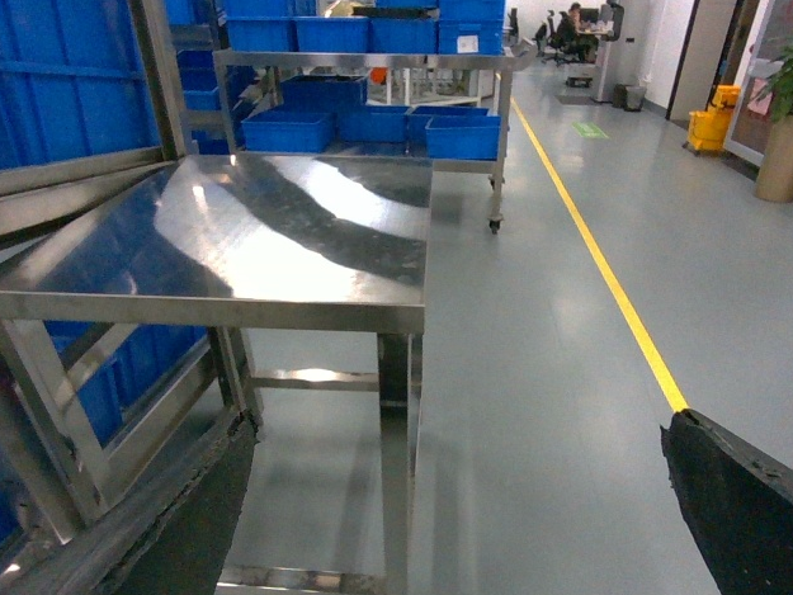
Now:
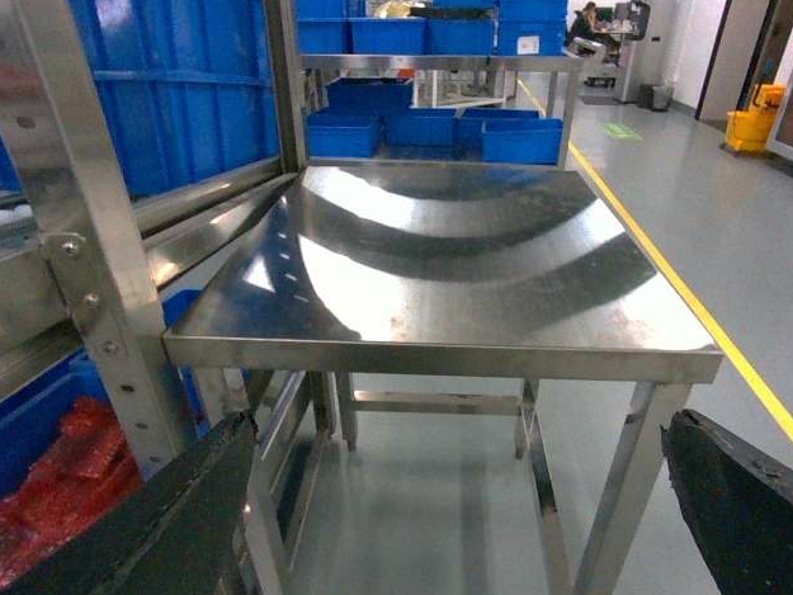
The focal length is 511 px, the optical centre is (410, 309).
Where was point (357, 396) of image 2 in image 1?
[258, 373]
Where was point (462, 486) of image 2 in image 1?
[356, 459]
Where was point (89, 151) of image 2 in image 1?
out of view
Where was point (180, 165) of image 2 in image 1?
[32, 149]
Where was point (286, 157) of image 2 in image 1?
[166, 146]
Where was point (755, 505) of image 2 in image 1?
on the gripper
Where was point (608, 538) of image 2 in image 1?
[387, 481]
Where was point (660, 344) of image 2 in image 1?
[376, 299]
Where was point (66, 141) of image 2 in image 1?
out of view
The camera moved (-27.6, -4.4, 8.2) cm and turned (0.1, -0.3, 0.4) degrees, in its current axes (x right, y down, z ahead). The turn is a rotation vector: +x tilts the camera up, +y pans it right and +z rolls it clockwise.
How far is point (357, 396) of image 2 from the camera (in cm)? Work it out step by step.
In image 1: (258, 373)
Lens distortion: small
Corrected for the turn = (258, 373) rotated by (-0.1, 0.3, -0.4) degrees = (261, 375)
Shift in x = 261 − 357 = -96 px
Pixels from centre = 261 − 410 = -149 px
Depth = (focal length × move right − pixels from centre × move ahead) ÷ shift = (511 × (-27.6) − (-149) × 8.2) ÷ (-96) = (-14103.6 − (-1221.8)) ÷ (-96) = -12881.8 ÷ (-96) = 134.2 cm
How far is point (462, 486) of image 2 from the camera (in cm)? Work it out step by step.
In image 1: (356, 459)
Lens distortion: small
Corrected for the turn = (356, 459) rotated by (-0.1, 0.3, -0.4) degrees = (360, 460)
Shift in x = 360 − 462 = -102 px
Pixels from centre = 360 − 410 = -50 px
Depth = (focal length × move right − pixels from centre × move ahead) ÷ shift = (511 × (-27.6) − (-50) × 8.2) ÷ (-102) = (-14103.6 − (-410)) ÷ (-102) = -13693.6 ÷ (-102) = 134.3 cm
